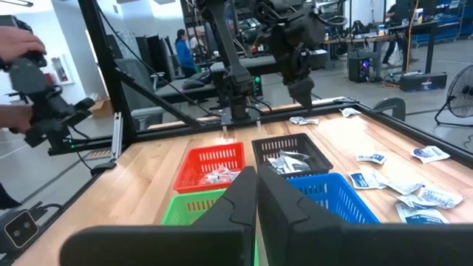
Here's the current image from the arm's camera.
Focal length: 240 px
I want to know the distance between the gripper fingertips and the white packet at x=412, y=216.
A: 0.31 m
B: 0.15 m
A

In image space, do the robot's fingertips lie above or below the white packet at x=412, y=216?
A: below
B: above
B

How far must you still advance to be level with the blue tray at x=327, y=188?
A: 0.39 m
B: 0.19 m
B

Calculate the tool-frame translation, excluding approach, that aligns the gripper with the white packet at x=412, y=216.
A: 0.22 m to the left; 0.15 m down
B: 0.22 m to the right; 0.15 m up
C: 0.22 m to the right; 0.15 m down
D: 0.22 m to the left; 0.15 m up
C

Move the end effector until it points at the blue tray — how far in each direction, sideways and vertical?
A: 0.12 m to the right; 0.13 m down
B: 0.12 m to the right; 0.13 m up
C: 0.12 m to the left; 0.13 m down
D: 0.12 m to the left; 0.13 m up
A

